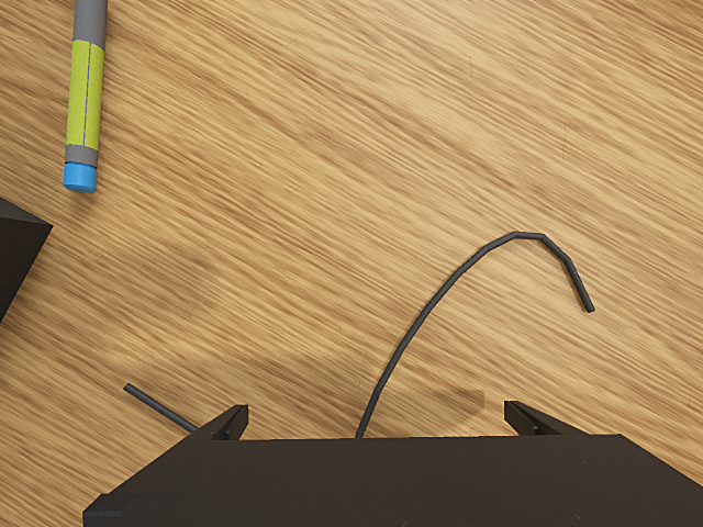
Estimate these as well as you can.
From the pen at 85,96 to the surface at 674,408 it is 26 centimetres.
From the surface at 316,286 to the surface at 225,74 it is 9 centimetres.
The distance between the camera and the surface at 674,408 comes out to 14 centimetres.
